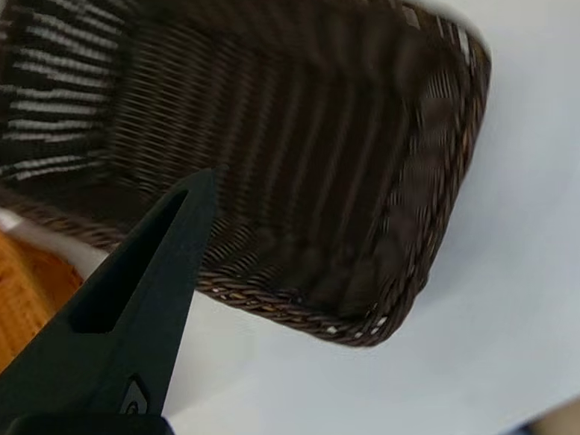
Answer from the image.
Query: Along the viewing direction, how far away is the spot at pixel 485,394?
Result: about 394 mm
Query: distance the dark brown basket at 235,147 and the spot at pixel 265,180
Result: about 38 mm
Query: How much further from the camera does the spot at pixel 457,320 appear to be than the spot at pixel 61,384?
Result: about 320 mm
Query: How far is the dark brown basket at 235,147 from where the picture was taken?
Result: about 409 mm
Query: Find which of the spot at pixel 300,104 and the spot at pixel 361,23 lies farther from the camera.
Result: the spot at pixel 300,104
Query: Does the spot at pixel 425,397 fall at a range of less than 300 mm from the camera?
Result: no
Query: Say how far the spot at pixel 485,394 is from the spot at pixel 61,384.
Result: about 397 mm
